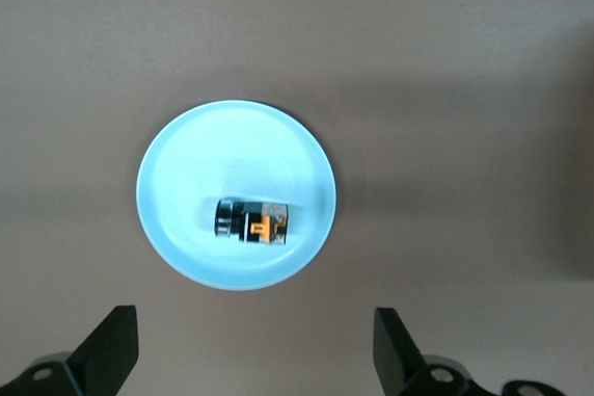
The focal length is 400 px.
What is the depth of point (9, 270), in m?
0.413
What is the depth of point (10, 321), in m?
0.429
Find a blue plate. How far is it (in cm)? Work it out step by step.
Position in the image: (243, 151)
Edges: (136, 195), (335, 195)
Span in pixels = 335 - 136 = 199 px
Real span ≈ 18.6 cm
Depth = focal length * real span / span in pixels = 400 * 18.6 / 199 = 37.4 cm
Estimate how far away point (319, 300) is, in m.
0.425
